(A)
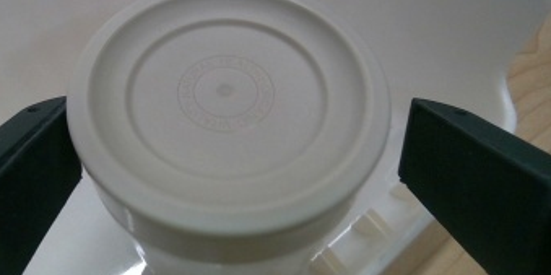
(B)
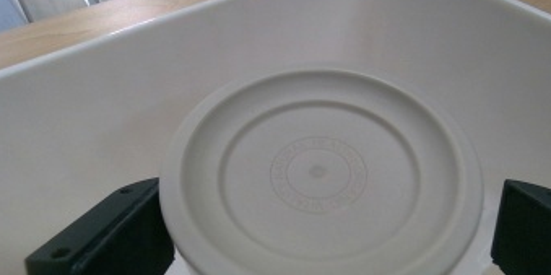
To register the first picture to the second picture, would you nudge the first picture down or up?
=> Down.
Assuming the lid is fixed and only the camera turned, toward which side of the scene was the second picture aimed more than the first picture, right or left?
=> Left.
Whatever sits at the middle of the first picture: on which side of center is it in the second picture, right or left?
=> Right.
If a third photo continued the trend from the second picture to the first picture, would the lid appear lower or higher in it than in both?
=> Higher.
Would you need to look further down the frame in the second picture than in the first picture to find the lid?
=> Yes.
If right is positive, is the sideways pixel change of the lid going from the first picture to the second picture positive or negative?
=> Positive.
